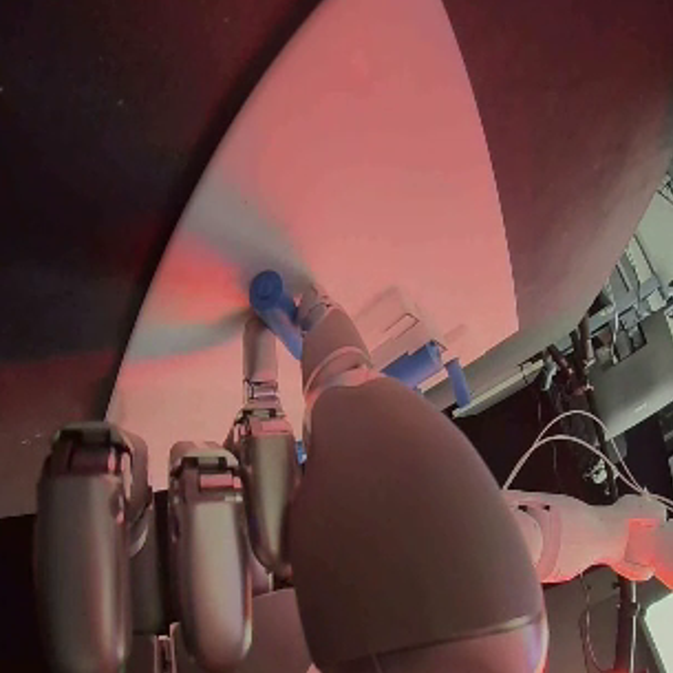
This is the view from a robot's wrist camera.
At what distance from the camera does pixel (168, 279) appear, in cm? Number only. 9.2
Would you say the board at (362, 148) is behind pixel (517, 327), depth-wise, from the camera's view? No.
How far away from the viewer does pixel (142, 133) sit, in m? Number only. 0.059
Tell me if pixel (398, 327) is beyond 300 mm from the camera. No.
